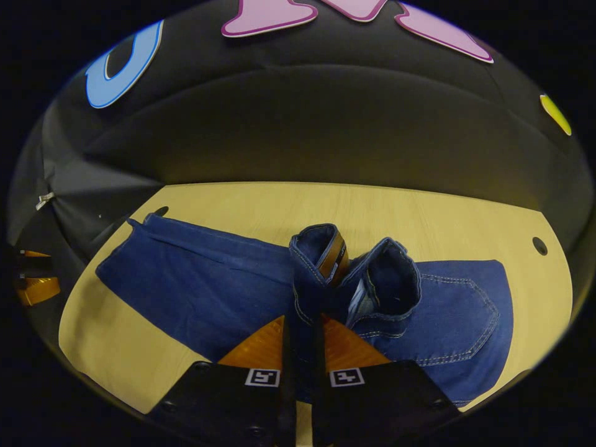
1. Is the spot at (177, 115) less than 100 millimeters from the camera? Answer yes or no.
no
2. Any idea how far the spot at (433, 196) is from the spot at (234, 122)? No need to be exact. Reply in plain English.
The distance from the spot at (433, 196) to the spot at (234, 122) is 384 millimeters.
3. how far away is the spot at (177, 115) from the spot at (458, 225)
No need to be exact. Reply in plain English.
The estimated distance from the spot at (177, 115) to the spot at (458, 225) is 531 millimeters.
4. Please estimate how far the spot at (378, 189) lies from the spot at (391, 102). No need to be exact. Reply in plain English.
The distance separating the spot at (378, 189) and the spot at (391, 102) is roughly 192 millimeters.
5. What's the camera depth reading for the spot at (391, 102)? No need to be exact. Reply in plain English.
The estimated depth of the spot at (391, 102) from the camera is 195 millimeters.
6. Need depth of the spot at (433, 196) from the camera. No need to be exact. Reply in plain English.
In this image, the depth of the spot at (433, 196) is roughly 313 millimeters.
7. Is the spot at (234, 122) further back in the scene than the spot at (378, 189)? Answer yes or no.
no
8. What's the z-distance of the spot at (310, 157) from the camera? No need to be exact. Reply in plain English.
The image puts the spot at (310, 157) at a depth of 328 millimeters.
